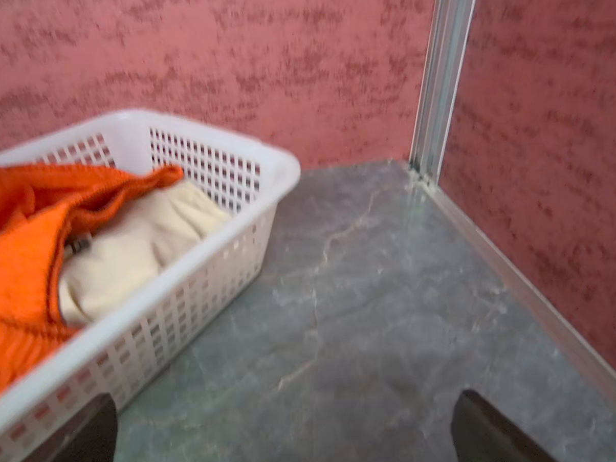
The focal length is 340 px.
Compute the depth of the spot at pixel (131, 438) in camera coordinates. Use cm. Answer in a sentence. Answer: Measured from the camera, the spot at pixel (131, 438) is 22.1 cm away.
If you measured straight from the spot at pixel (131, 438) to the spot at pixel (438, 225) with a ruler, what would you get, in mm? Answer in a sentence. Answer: A string stretched from the spot at pixel (131, 438) to the spot at pixel (438, 225) would measure 325 mm.
